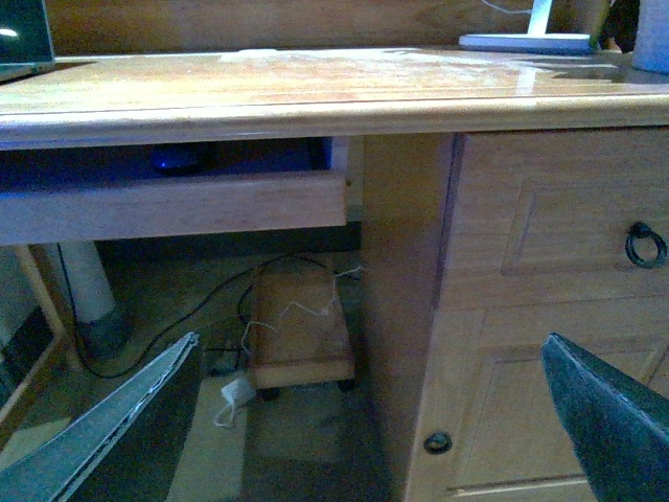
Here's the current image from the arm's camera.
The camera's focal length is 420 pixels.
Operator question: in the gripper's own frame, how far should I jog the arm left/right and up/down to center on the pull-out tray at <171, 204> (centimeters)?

14.1 cm to the left, 6.3 cm down

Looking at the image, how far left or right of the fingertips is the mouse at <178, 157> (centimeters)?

13.8 cm to the left

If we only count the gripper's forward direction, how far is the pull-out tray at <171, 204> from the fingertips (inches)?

9.3 in

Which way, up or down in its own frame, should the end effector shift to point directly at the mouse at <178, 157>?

Down

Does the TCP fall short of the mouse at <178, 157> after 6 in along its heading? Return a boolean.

True

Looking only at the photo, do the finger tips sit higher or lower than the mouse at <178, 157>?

Lower

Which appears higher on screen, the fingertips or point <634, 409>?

The fingertips

